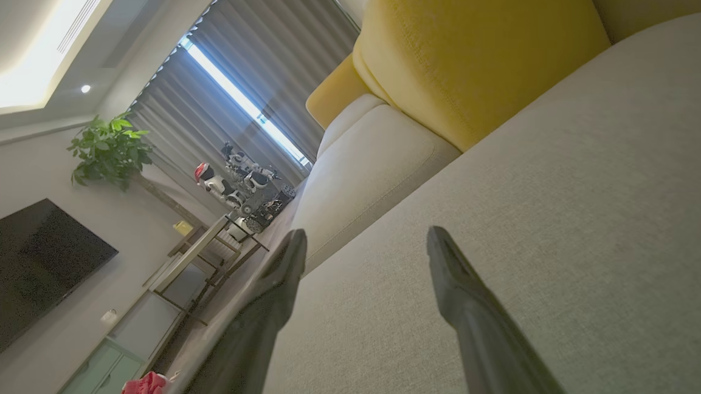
The spot at pixel (567, 200) and the spot at pixel (247, 244): distance? I need it in feet. Number only.
11.9
How much distance separates the camera from the spot at pixel (483, 113)? I need it in feet. Number only.
1.8
What's the depth of the spot at pixel (203, 50) in this frame? I need it in feet. Number only.
11.8
the depth at the spot at pixel (567, 200)? I need it in feet. Number only.
0.8
Looking at this photo, what's the depth of the spot at pixel (151, 230)? I need it in feet. Number only.
10.5
